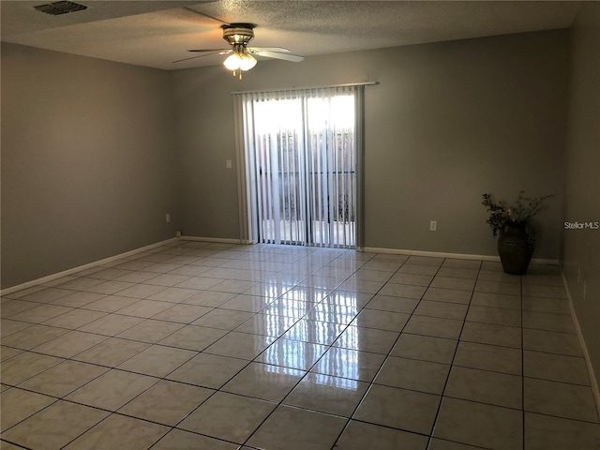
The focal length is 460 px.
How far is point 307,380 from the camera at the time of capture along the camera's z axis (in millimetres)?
2693

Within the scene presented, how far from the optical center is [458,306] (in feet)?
12.5

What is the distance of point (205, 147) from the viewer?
645 cm

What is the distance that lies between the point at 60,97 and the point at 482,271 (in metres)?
4.78

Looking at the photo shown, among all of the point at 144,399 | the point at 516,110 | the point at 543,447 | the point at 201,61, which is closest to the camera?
the point at 543,447

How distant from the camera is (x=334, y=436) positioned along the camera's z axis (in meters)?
2.16

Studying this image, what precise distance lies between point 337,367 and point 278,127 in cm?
383

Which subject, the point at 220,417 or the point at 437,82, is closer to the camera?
the point at 220,417

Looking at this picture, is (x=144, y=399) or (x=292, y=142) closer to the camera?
(x=144, y=399)

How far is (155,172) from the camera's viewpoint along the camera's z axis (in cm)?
630

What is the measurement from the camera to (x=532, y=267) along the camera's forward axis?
15.8 ft

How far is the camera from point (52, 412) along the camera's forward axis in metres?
2.44

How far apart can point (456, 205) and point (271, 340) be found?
2963 mm

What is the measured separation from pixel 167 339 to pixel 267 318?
0.78 metres

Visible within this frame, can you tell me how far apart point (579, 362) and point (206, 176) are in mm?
5011

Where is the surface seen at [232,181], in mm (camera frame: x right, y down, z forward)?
(-917, -597, 6355)

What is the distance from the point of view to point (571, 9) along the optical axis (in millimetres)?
3836

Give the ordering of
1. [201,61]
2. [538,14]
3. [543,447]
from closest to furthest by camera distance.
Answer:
[543,447]
[538,14]
[201,61]

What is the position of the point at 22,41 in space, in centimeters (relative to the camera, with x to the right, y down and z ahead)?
(-261, -173, 438)

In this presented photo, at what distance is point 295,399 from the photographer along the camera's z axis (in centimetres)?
249

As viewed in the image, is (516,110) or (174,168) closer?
(516,110)

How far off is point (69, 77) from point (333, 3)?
3134 millimetres

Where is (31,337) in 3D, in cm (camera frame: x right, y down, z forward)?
(-198, 83, 342)
